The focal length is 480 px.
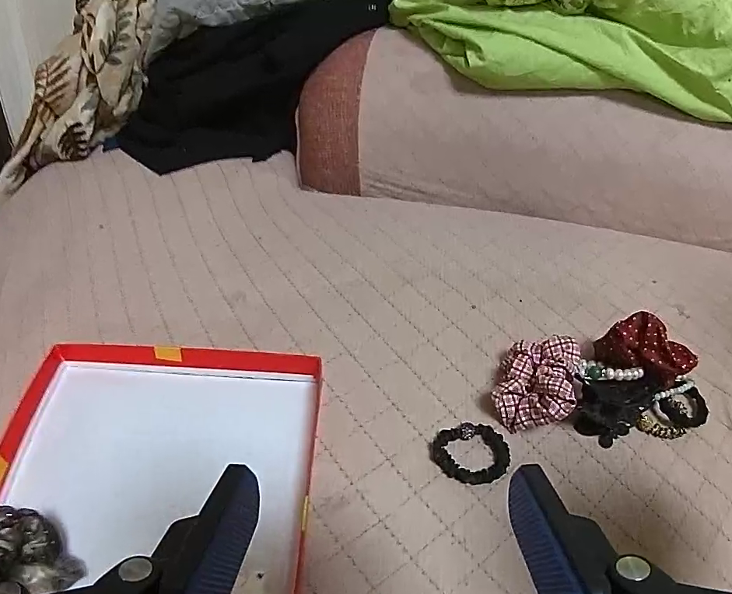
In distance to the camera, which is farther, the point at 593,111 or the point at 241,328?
the point at 593,111

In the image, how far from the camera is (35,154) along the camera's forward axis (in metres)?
0.72

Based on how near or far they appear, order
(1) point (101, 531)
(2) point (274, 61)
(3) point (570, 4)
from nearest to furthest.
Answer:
(1) point (101, 531) < (3) point (570, 4) < (2) point (274, 61)

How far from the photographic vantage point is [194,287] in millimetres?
489

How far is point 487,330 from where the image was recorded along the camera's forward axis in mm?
440

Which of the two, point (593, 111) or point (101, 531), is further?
point (593, 111)

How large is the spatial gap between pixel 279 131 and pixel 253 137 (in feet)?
0.13

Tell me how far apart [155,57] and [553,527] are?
85.8 cm

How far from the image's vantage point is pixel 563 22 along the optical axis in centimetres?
52.5

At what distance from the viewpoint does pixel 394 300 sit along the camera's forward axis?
0.47 metres

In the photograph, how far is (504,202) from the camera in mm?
630

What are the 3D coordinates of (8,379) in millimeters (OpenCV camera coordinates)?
(-368, 72, 386)

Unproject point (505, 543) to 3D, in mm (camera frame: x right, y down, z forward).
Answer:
(95, 167, 285)

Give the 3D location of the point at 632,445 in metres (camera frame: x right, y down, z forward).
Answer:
(0.223, 0.120, 0.341)

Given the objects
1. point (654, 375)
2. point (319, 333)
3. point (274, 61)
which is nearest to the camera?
point (654, 375)

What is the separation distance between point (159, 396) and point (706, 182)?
2.388 feet

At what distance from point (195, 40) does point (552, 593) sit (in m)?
0.82

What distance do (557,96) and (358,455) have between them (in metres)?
0.52

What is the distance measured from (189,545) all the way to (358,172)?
611 millimetres

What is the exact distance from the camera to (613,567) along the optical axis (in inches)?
2.62

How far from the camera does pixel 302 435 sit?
34.8 cm

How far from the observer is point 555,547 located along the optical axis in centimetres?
7.6

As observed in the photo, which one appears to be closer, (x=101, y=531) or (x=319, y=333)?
(x=101, y=531)
